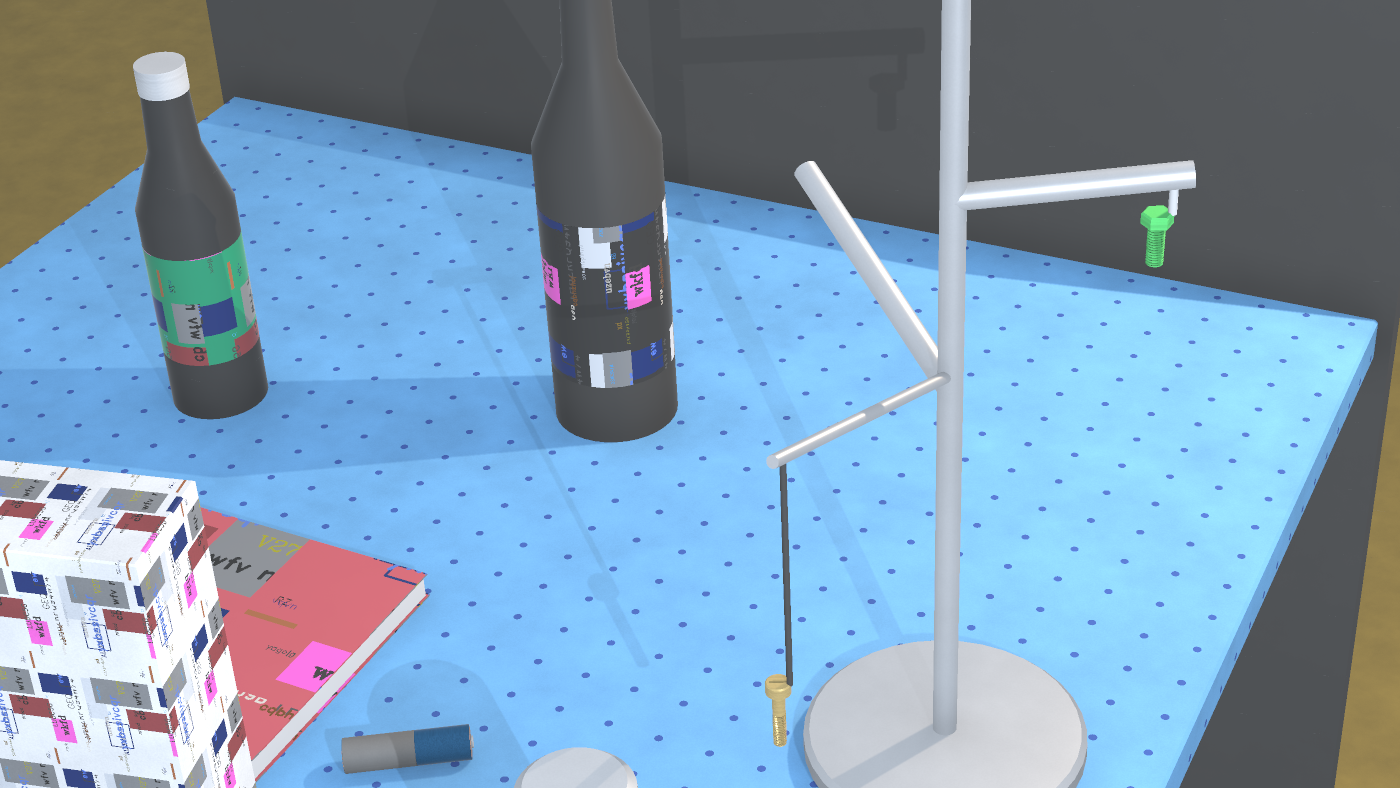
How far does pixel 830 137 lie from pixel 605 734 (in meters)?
0.56

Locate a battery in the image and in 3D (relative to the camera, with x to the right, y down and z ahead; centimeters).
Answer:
(407,748), at (-14.8, 17.9, 120.9)

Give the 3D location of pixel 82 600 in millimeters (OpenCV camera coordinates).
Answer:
(-238, 80, 922)

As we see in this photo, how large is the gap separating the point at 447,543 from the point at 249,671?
0.16 m

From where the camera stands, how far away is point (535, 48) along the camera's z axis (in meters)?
1.71

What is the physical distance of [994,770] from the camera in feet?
3.87

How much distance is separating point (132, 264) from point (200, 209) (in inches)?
10.26

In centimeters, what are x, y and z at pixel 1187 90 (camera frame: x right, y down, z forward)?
(30.7, -19.1, 150.3)

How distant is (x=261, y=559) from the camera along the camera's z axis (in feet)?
4.42

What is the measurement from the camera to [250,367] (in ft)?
4.89

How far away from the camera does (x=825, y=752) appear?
3.921ft

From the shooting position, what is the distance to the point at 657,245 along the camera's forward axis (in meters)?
1.40

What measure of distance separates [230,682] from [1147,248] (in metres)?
0.44

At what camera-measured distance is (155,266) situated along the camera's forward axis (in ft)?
4.72

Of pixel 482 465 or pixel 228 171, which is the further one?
pixel 228 171

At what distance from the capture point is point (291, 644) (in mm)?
1282

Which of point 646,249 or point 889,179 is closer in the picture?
point 646,249

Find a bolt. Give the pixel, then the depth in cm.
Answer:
(778,695), 102.1 cm

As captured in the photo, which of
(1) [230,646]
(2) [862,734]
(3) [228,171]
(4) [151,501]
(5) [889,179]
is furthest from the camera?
(3) [228,171]
